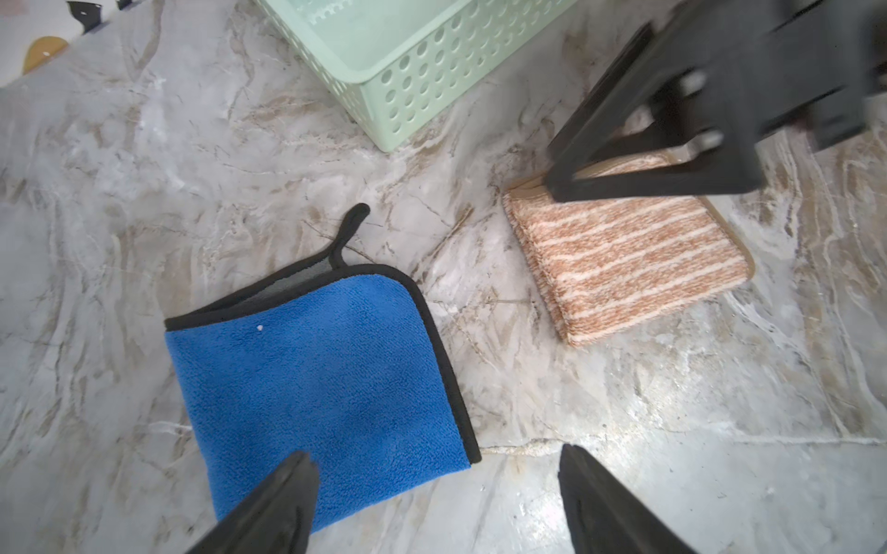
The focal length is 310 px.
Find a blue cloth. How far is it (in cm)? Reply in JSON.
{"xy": [325, 384], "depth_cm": 20.1}
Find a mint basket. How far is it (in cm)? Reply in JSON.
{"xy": [431, 71], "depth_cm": 21.0}
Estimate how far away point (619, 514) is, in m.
0.06
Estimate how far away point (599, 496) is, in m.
0.07
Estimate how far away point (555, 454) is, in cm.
20.8
